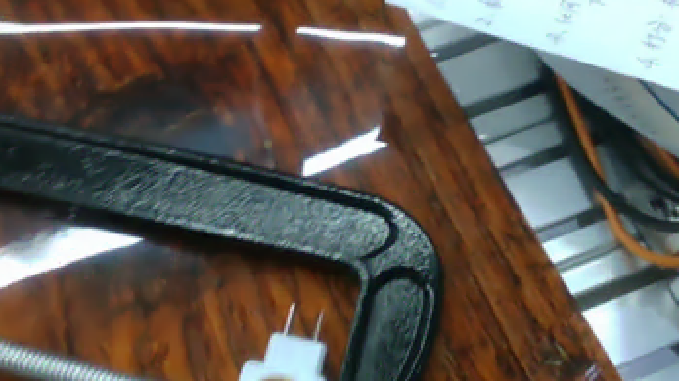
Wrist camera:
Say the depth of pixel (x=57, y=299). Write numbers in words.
Four hundred forty-six millimetres
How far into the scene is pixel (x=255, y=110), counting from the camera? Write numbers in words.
Four hundred ninety millimetres
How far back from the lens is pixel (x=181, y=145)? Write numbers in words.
Four hundred eighty-one millimetres
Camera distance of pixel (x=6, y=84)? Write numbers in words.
Four hundred ninety-five millimetres
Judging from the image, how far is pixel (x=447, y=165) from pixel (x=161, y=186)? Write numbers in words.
One hundred fifty-two millimetres
